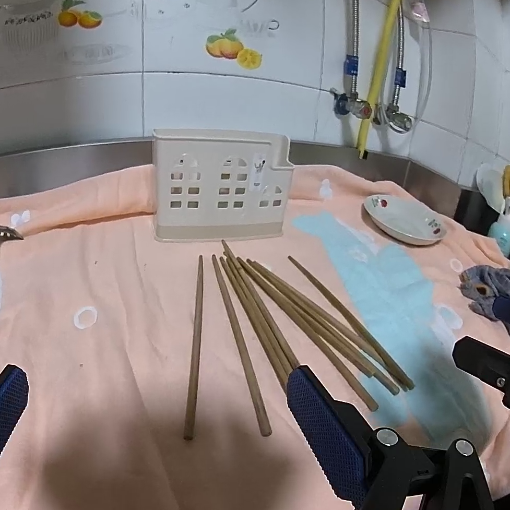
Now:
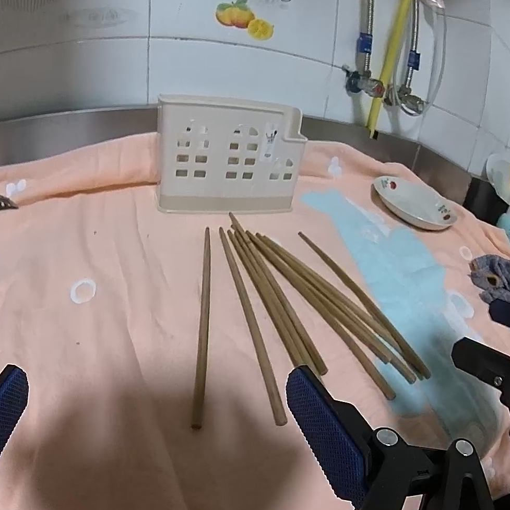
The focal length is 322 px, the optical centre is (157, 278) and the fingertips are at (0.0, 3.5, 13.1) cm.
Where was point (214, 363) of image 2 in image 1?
[205, 381]
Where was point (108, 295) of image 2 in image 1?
[109, 321]
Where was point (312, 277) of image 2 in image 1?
[299, 299]
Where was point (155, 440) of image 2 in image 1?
[151, 450]
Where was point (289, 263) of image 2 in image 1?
[278, 287]
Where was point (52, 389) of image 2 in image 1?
[58, 406]
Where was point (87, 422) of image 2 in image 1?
[89, 435]
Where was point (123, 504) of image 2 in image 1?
[121, 506]
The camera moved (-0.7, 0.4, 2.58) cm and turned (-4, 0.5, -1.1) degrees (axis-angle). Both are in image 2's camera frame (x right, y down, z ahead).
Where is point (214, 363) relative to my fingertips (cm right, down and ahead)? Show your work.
Match in image 1: (205, 381)
Lens distortion: small
With the camera's turn undone = (205, 381) rotated by (4, -0.5, 1.1) degrees = (199, 357)
Disparity in x = 199 - 214 = -15 px
Pixels from centre = 199 - 157 = 42 px
Depth = (focal length * move right - pixels from centre * move ahead) / disparity = (322 * (-0.7) - 42 * 2.58) / (-15) = (-225.4 - 108.36) / (-15) = -333.76 / (-15) = 22.3 cm
Right of the camera ≈ 4.1 cm
Down from the camera ≈ 6.1 cm
Offset = (right, down, depth) - fingertips = (4.1, 6.1, 22.3) - (0.0, 3.5, 13.1) = (4.1, 2.6, 9.2) cm
Between the fingers? no
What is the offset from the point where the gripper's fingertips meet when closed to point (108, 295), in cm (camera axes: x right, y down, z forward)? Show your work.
Match in image 1: (109, 321)
Lens distortion: small
With the camera's turn undone = (109, 321) rotated by (4, -0.5, 1.1) degrees = (106, 297)
Disparity in x = 106 - 108 = -2 px, too small to triangulate
Estimated depth ≈ 27.9 cm
Right of the camera = (x - centre x) * depth / focal length = (108 - 157) * 27.9 / 322 = -4.2 cm
Down from the camera = (y - centre y) * depth / focal length = (295 - 278) * 27.9 / 322 = 1.5 cm
Offset = (right, down, depth) - fingertips = (-4.2, 1.5, 27.9) - (0.0, 3.5, 13.1) = (-4.2, -2.0, 14.8) cm
Between the fingers? no
